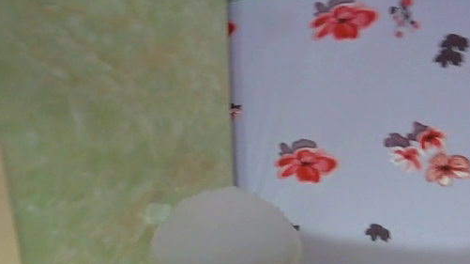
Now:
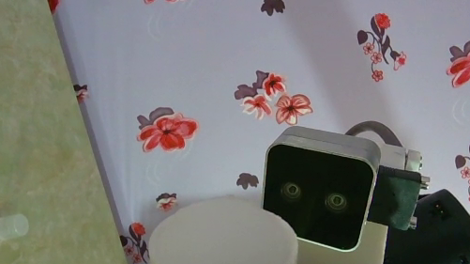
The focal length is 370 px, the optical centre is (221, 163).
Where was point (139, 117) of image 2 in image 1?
[281, 144]
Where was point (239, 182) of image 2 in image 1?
[368, 232]
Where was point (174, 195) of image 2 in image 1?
[297, 227]
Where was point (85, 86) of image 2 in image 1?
[239, 106]
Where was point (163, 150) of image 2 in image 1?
[297, 181]
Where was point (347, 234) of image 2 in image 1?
moved
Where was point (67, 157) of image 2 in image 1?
[211, 165]
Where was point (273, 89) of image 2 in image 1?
[429, 144]
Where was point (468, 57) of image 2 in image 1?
out of view
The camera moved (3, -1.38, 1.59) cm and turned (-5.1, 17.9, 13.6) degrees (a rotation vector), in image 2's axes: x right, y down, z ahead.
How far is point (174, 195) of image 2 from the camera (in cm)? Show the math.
In image 1: (297, 227)
Lens distortion: small
With the camera's turn undone = (297, 227) rotated by (5.1, -17.9, -13.6) degrees = (190, 187)
Parallax in x = 190 - 174 = 16 px
Pixels from centre = 190 - 221 = -31 px
Depth = (focal length * move right - pixels from centre * move ahead) / parallax = (370 * 3 - (-31) * 1.59) / 16 = (1110 - (-49.29)) / 16 = 1159.29 / 16 = 72.5 cm
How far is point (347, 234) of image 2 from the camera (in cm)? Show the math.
In image 1: it moved, so can't triangulate
Depth ≈ 14.7 cm
